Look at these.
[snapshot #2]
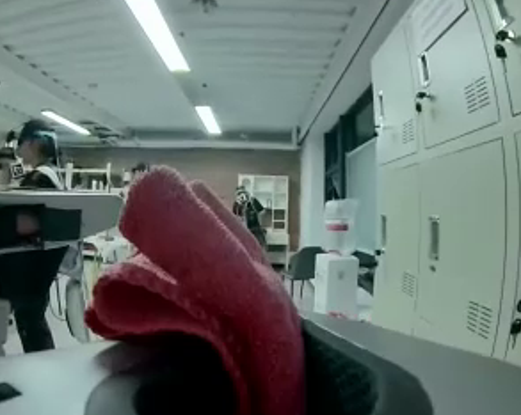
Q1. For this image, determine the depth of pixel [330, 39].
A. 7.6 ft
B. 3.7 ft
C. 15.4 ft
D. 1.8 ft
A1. A.

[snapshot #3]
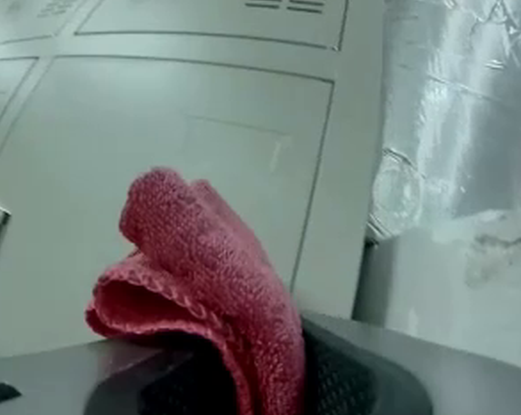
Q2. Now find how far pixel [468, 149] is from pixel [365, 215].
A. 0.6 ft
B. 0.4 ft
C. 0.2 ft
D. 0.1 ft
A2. A.

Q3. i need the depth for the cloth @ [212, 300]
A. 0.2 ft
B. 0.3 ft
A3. A.

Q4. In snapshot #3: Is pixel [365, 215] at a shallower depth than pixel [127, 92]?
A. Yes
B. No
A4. A.

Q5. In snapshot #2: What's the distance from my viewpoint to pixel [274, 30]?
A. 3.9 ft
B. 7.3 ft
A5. B.

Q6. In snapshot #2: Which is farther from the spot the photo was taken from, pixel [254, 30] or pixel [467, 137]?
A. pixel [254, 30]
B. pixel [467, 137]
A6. A.

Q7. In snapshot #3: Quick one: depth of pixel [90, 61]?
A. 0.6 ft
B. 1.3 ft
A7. A.

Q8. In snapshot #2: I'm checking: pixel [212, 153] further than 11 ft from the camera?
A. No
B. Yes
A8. B.

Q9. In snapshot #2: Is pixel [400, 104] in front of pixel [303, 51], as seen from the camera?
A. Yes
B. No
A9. A.

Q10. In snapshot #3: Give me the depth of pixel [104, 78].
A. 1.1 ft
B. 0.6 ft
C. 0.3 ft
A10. B.

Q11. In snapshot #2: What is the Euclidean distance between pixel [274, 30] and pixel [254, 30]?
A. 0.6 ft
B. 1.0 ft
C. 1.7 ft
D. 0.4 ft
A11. A.

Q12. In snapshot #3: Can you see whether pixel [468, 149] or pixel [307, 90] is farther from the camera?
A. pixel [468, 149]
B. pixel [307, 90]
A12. A.

